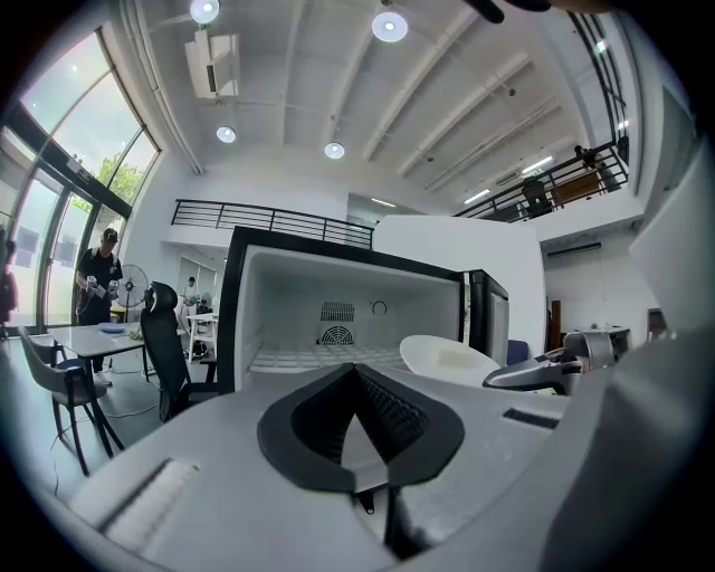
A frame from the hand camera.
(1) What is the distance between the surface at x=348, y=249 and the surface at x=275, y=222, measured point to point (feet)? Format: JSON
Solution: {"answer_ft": 15.5}
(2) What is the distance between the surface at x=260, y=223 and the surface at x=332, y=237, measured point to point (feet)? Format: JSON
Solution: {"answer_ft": 6.5}
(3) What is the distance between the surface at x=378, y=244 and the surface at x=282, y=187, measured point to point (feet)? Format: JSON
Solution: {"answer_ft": 10.4}
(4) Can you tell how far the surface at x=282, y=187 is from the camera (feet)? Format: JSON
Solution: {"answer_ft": 13.7}
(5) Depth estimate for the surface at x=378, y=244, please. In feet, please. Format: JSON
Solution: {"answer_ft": 14.8}
